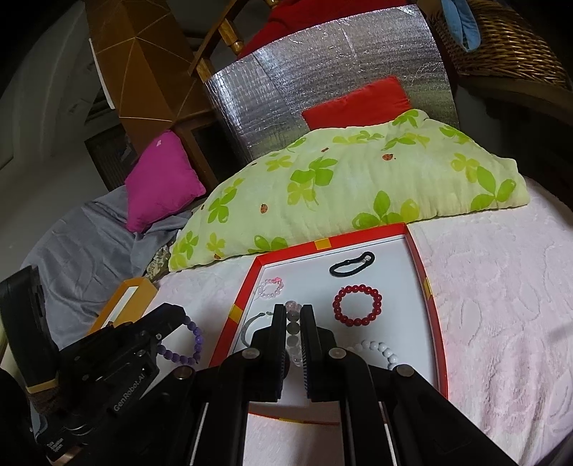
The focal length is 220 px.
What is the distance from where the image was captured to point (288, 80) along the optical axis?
2.252ft

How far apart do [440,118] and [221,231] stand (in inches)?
33.80

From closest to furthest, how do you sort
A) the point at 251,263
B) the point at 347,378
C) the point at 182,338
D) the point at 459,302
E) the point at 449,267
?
1. the point at 347,378
2. the point at 459,302
3. the point at 449,267
4. the point at 182,338
5. the point at 251,263

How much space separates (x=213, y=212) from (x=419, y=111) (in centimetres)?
64.6

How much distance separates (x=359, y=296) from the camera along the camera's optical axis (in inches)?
10.47

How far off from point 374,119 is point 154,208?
87.5 cm

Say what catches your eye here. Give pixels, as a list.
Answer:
- grey bangle [254,324]

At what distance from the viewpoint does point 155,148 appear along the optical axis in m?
0.712

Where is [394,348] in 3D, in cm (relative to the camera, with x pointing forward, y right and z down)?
(19.6, 10.8, 10.0)

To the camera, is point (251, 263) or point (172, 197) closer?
point (251, 263)

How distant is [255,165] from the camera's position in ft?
1.756

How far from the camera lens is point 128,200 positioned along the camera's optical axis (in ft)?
2.618

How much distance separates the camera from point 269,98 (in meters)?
0.762

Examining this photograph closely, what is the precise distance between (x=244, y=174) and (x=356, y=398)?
55.3cm

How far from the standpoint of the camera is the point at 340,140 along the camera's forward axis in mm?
495

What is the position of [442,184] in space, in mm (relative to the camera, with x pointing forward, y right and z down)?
(280, 244, -110)

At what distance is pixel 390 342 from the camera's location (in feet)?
0.667

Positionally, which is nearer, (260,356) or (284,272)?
(260,356)
